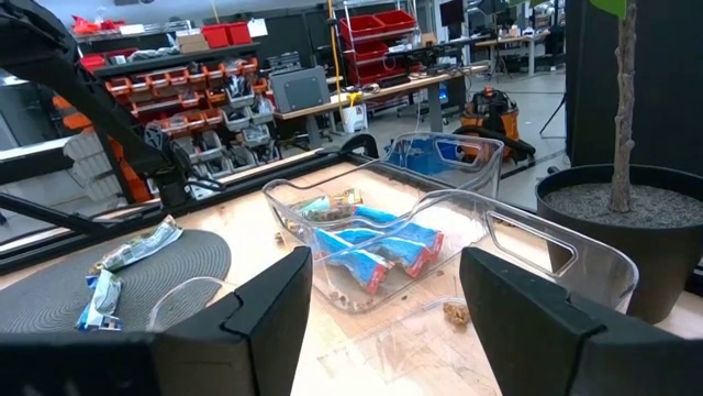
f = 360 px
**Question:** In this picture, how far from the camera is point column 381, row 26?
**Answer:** 474.1 centimetres

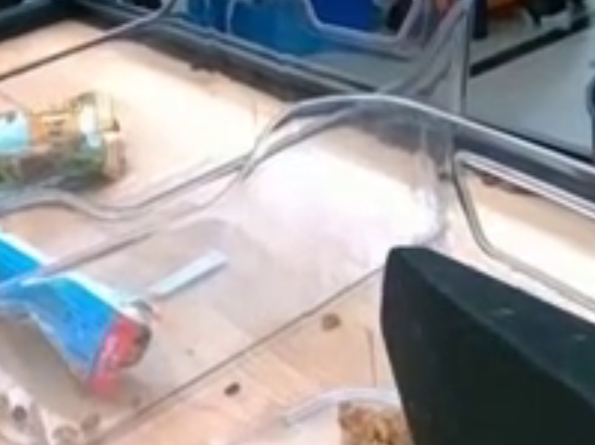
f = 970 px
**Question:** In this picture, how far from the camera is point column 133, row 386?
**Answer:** 36.3 centimetres

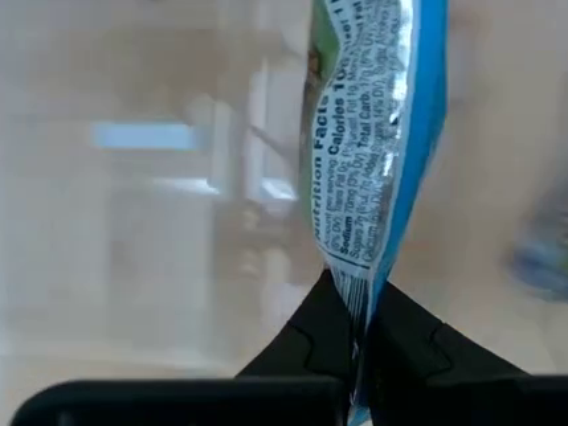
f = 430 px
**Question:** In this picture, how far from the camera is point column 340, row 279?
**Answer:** 9.1 centimetres

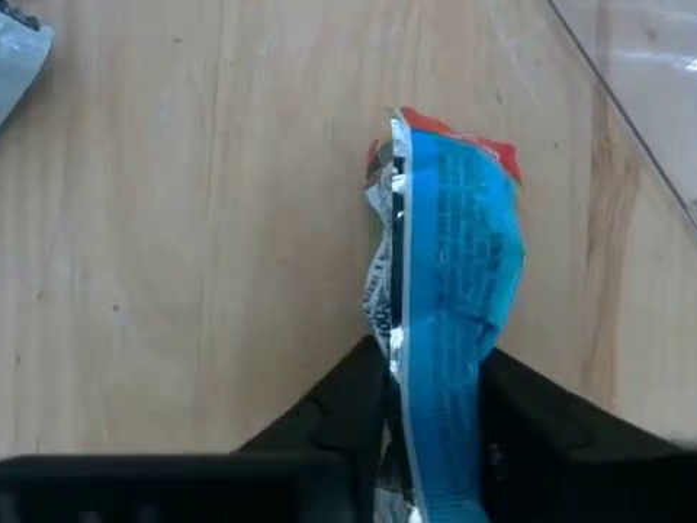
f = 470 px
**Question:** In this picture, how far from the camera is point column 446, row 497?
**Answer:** 7.9 centimetres

